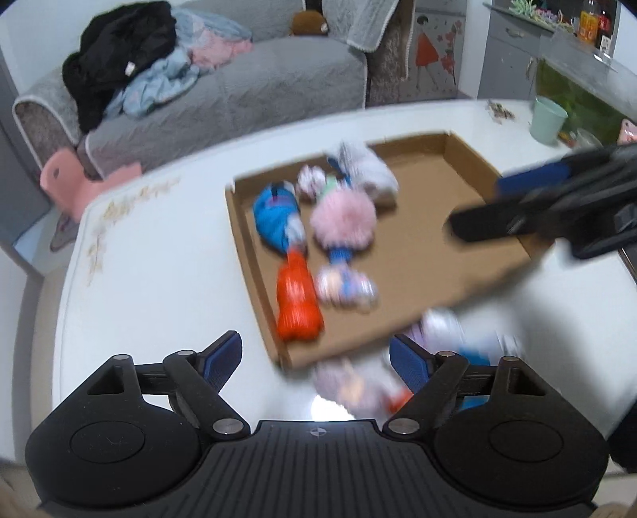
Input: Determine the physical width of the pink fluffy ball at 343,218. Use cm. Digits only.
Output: 6.6
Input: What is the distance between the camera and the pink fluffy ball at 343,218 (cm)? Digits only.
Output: 28.4
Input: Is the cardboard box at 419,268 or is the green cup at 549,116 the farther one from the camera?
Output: green cup
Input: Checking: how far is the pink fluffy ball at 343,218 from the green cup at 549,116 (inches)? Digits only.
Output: 19.8
